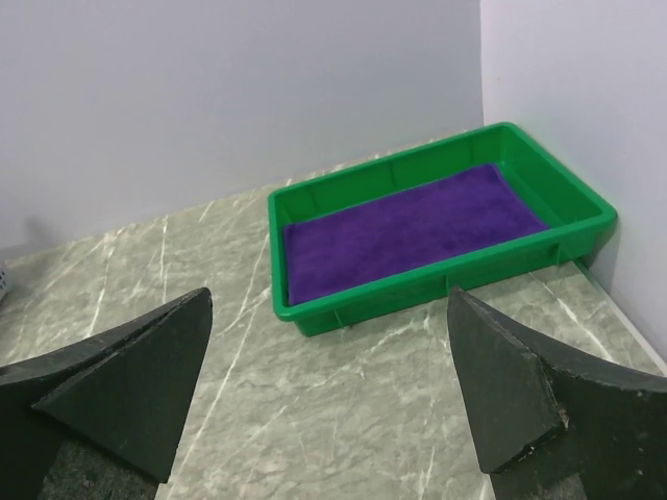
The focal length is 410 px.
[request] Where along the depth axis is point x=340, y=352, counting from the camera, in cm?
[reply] 45.0
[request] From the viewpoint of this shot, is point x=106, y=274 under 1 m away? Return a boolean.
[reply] True
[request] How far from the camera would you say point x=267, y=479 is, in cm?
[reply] 37.0
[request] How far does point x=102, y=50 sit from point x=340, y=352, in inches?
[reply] 21.2
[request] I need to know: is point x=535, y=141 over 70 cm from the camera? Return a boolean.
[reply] False
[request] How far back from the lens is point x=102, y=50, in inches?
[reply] 22.8
